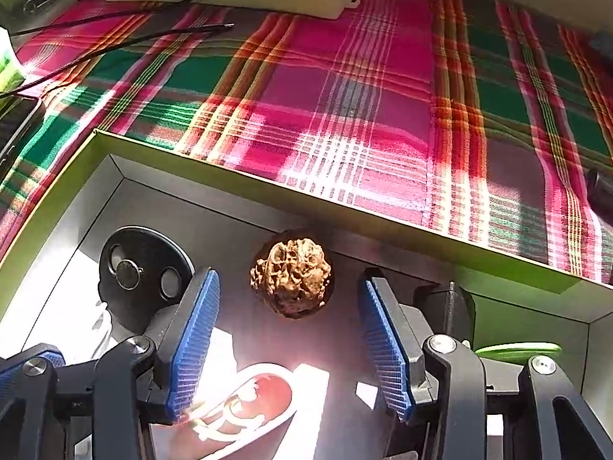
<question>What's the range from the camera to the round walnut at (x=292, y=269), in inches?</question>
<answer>4 inches</answer>
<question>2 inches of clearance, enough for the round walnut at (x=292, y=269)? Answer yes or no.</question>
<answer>Yes</answer>
